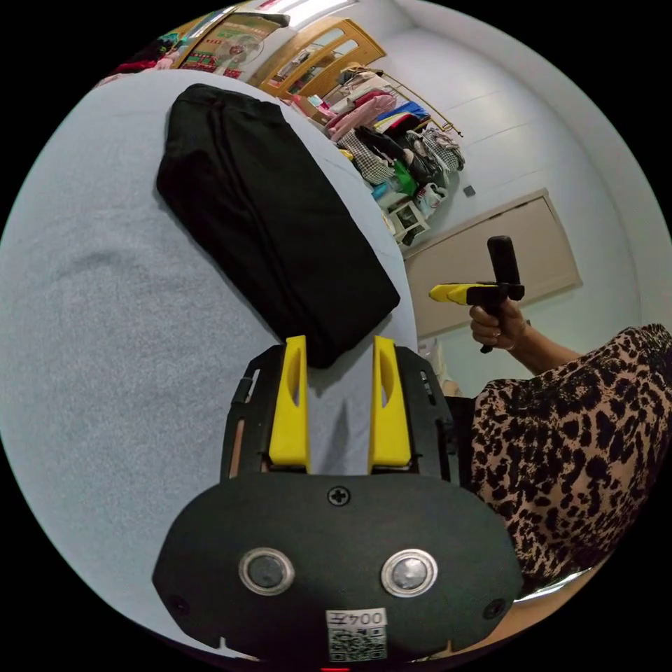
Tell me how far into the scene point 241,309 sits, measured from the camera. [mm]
approximately 170 millimetres

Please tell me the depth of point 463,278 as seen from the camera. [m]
approximately 1.700 metres

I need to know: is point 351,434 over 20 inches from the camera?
no

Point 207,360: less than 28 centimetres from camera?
yes

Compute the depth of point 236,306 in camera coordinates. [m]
approximately 0.168 metres

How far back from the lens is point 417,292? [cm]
approximately 205.0 centimetres

